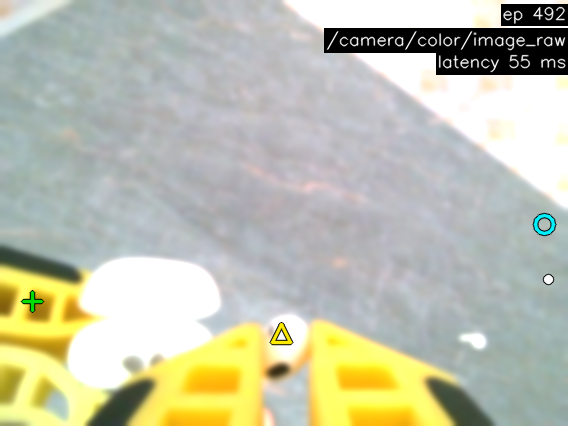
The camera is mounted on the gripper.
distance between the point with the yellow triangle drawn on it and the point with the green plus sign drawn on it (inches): 3.4
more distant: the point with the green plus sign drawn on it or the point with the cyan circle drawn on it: point with the cyan circle drawn on it
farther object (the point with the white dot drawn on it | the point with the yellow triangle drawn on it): point with the white dot drawn on it
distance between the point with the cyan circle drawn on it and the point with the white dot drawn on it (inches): 3.8
